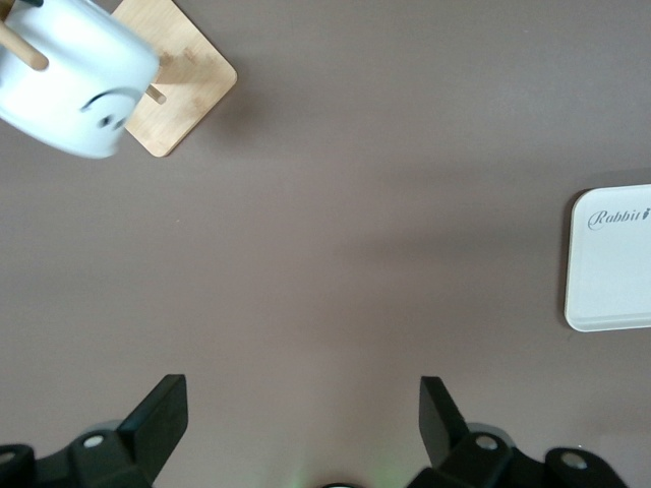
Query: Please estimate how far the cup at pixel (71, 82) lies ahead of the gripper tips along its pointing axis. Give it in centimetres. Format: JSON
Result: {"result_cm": 10.2}
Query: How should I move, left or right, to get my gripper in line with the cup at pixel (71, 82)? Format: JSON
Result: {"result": "left"}
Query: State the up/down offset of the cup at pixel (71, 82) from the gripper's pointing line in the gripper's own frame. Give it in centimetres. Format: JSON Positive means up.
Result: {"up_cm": 16.1}
